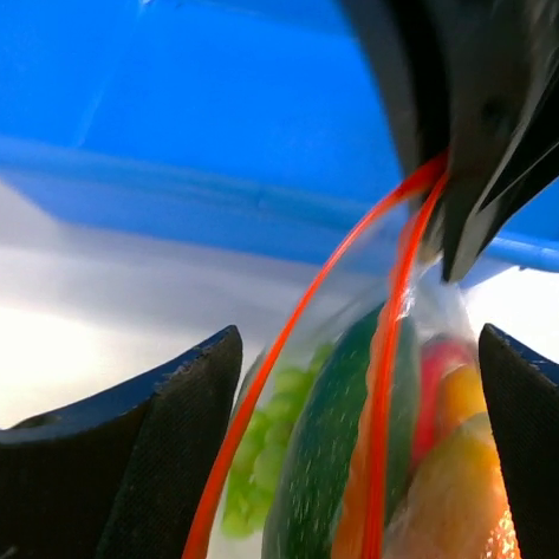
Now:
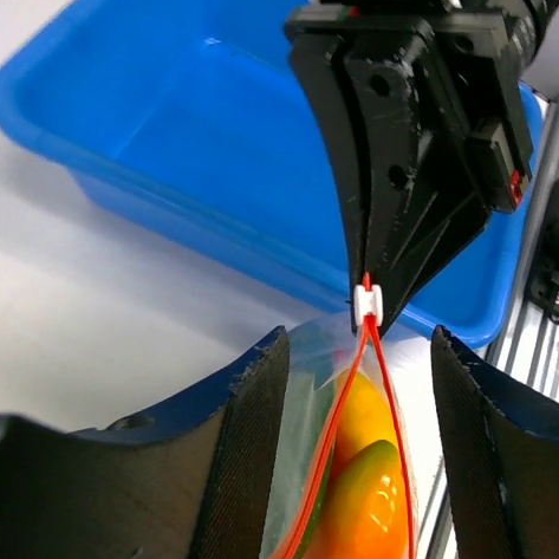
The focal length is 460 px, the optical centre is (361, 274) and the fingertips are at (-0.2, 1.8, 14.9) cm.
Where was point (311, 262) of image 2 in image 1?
[332, 207]
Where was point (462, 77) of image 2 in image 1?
out of view
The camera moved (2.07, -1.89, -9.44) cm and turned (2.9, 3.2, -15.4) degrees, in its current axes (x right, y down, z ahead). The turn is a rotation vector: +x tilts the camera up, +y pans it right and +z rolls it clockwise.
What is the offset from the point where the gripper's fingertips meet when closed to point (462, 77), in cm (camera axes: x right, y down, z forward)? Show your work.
Match in image 1: out of view, so can't triangulate
Depth: about 16.0 cm
Right of the camera = (x - centre x) * depth / focal length = (462 - 361) * 16.0 / 460 = 3.5 cm
Down from the camera = (y - centre y) * depth / focal length = (77 - 274) * 16.0 / 460 = -6.9 cm
Offset = (right, down, depth) - fingertips = (3.5, -6.9, 16.0) - (-0.2, 1.8, 14.9) = (3.7, -8.7, 1.1) cm
Between the fingers? no
